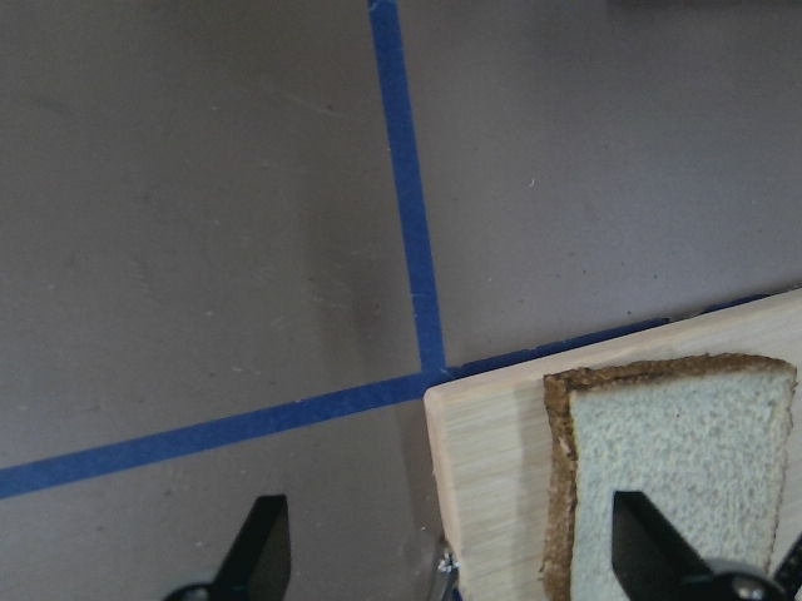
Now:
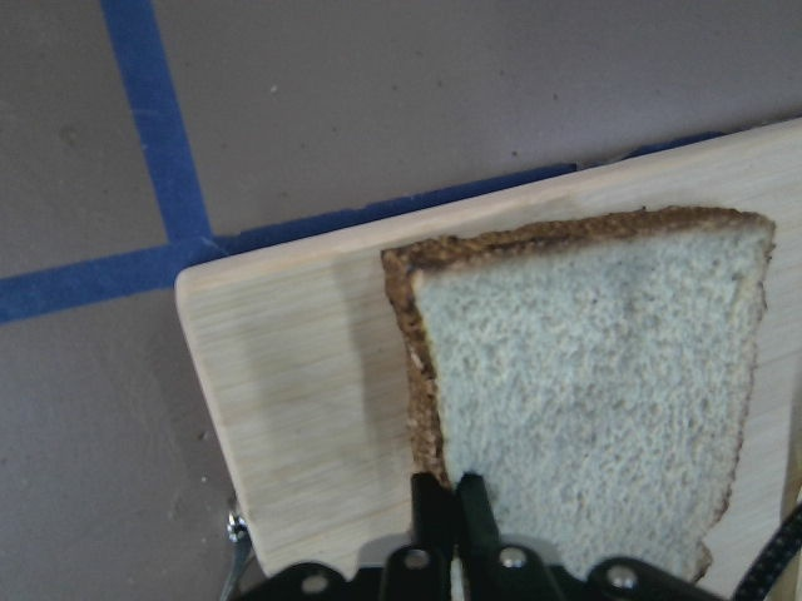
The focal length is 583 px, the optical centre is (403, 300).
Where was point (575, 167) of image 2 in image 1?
[668, 320]
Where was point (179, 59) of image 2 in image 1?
[440, 264]
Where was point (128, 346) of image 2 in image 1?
[391, 436]
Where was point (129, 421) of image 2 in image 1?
[385, 486]
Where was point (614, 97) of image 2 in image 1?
[693, 275]
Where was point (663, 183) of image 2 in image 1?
[729, 334]
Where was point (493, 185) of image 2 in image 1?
[615, 333]
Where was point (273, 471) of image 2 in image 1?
[478, 523]
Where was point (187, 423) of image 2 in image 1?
[418, 489]
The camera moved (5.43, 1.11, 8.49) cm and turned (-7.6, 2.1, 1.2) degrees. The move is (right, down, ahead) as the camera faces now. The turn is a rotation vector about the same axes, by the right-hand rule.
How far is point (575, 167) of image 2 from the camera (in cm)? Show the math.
Same point in image 1: (668, 320)
Lens distortion: small
With the camera's turn undone = (668, 320) rotated by (7.6, -2.1, -1.2) degrees = (643, 237)
Parallax in y = 237 - 167 = 70 px
Pixels from centre = 237 - 300 = -63 px
Depth = (focal length * move down - pixels from centre * move ahead) / parallax = (583 * 1.11 - (-63) * 8.49) / 70 = (647.13 - (-534.87)) / 70 = 1182 / 70 = 16.9 cm
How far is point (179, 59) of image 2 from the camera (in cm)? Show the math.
Same point in image 1: (440, 264)
Lens distortion: small
With the camera's turn undone = (440, 264) rotated by (7.6, -2.1, -1.2) degrees = (417, 185)
Parallax in x = 417 - 179 = 238 px
Pixels from centre = 417 - 403 = 14 px
Depth = (focal length * move right - pixels from centre * move ahead) / parallax = (583 * 5.43 - 14 * 8.49) / 238 = (3165.69 - 118.86) / 238 = 3046.83 / 238 = 12.8 cm
